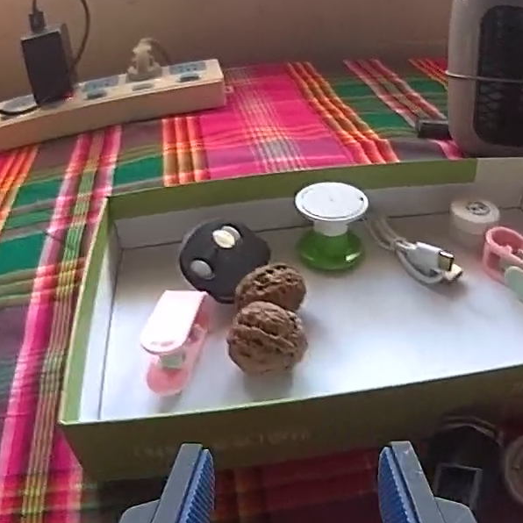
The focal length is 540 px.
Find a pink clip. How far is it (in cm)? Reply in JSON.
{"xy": [179, 323], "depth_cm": 20.6}
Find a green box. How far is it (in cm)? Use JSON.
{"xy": [398, 351], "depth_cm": 22.6}
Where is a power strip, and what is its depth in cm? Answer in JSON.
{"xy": [194, 86], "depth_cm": 42.2}
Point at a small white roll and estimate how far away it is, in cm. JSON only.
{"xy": [471, 216], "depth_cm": 26.6}
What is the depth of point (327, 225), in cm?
25.3
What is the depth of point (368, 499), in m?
0.178
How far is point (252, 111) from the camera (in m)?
0.435
